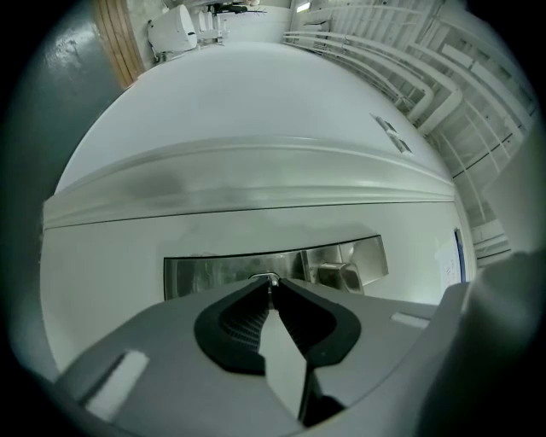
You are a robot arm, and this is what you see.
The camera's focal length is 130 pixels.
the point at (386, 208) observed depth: 22.7 cm
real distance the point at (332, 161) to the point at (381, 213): 14.9 cm
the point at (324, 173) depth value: 21.6 cm
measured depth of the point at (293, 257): 16.9 cm
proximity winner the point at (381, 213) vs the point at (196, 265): the point at (196, 265)
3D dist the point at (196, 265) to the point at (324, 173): 24.9 cm
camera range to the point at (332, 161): 22.5 cm
